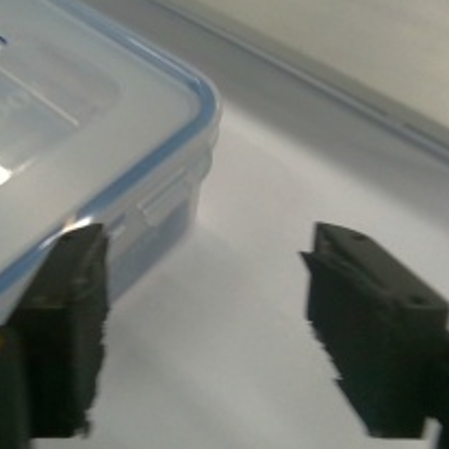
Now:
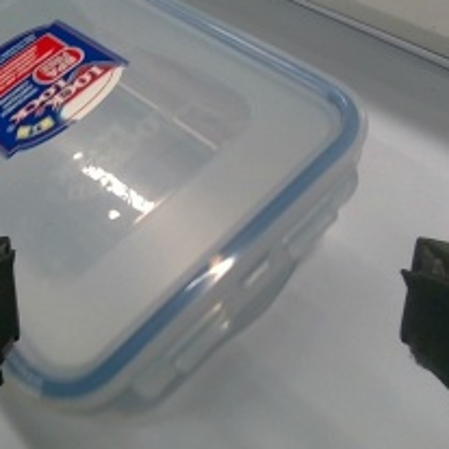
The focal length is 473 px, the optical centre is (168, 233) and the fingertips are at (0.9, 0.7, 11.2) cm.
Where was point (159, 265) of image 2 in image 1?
[16, 225]
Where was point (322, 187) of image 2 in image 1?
[177, 160]
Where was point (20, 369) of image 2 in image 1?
out of view
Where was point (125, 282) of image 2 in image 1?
out of view
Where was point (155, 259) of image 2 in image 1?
[12, 219]
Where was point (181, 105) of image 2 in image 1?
[50, 84]
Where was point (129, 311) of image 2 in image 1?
out of view
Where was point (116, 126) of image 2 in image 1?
out of view
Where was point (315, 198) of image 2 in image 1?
[170, 170]
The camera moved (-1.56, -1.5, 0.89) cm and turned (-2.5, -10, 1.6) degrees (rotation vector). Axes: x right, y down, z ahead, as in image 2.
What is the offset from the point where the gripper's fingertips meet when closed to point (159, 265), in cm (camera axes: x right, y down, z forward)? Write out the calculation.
In image 1: (16, 225)
Lens distortion: small
With the camera's turn undone = (16, 225) rotated by (2.5, 10, -1.6) degrees = (102, 208)
Disparity in x = 102 - 159 = -57 px
Pixels from centre = 102 - 168 = -66 px
Depth = (focal length * move right - pixels from centre * move ahead) / disparity = (473 * (-1.56) - (-66) * 0.89) / (-57) = (-737.88 - (-58.74)) / (-57) = -679.14 / (-57) = 11.9 cm
Right of the camera = (x - centre x) * depth / focal length = (159 - 168) * 11.9 / 473 = -0.2 cm
Down from the camera = (y - centre y) * depth / focal length = (265 - 233) * 11.9 / 473 = 0.8 cm
From the fingertips = (right, down, depth) - fingertips = (-0.2, 0.8, 11.9) - (0.9, 0.7, 11.2) = (-1.1, 0.1, 0.7) cm
Between the fingers? maybe
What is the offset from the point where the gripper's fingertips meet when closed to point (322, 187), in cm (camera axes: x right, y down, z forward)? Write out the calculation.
In image 1: (177, 160)
Lens distortion: small
With the camera's turn undone = (177, 160) rotated by (2.5, 10, -1.6) degrees = (259, 136)
Disparity in x = 259 - 322 = -63 px
Pixels from centre = 259 - 168 = 91 px
Depth = (focal length * move right - pixels from centre * move ahead) / disparity = (473 * (-1.56) - 91 * 0.89) / (-63) = (-737.88 - 80.99) / (-63) = -818.87 / (-63) = 13.0 cm
Right of the camera = (x - centre x) * depth / focal length = (322 - 168) * 13.0 / 473 = 4.2 cm
Down from the camera = (y - centre y) * depth / focal length = (187 - 233) * 13.0 / 473 = -1.3 cm
From the fingertips = (right, down, depth) - fingertips = (4.2, -1.3, 13.0) - (0.9, 0.7, 11.2) = (3.3, -2.0, 1.8) cm
Between the fingers? no
